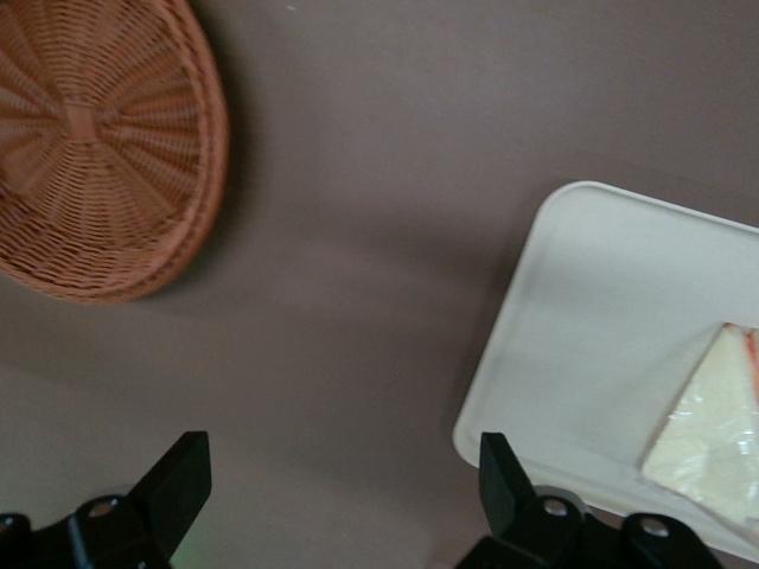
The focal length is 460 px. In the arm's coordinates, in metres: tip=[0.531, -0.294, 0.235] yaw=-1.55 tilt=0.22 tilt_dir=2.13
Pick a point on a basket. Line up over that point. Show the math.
Basket: pixel (114, 129)
Spot straight below the gripper: (419, 276)
Error right in the image ≈ -0.253 m
Error up in the image ≈ 0.122 m
Image right, in the arm's axes = (cos(yaw), sin(yaw)) = (cos(-1.55), sin(-1.55)) = (0.021, -1.000)
Image up, in the arm's axes = (-sin(yaw), cos(yaw)) = (1.000, 0.021)
Move = error right × image right + error up × image up = -0.253 × (0.021, -1.000) + 0.122 × (1.000, 0.021) = (0.117, 0.256) m
Goal = tip + move = (0.531, -0.294) + (0.117, 0.256) = (0.648, -0.038) m
Length of the move = √(0.117² + 0.256²) = 0.281 m
Lined up before the move (within 0.02 m)? 0.281 ≥ 0.02, so no
